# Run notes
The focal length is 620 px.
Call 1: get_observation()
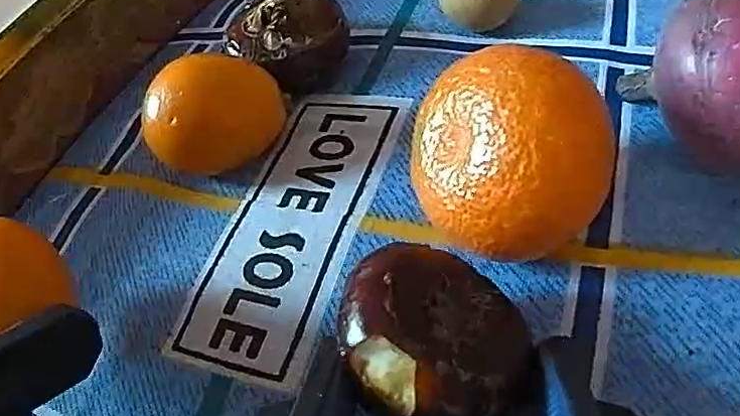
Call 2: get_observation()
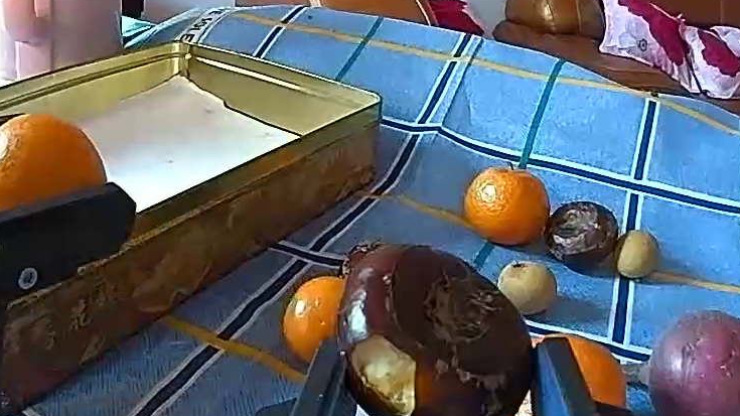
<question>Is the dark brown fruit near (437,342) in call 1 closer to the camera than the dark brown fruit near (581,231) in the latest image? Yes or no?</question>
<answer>yes</answer>
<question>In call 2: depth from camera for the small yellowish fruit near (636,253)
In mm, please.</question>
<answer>321 mm</answer>
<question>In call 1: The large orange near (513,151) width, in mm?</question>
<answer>45 mm</answer>
